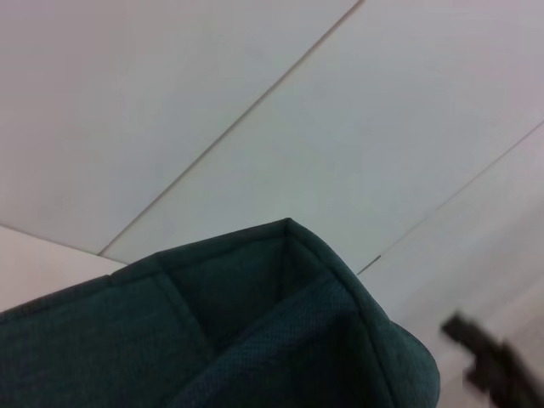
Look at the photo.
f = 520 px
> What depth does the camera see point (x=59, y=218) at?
15.9in
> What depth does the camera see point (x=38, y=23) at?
11.4in
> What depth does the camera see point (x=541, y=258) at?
41.9in
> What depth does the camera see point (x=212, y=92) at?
14.9in
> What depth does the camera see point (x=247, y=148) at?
17.3in
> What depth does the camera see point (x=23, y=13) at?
11.1in
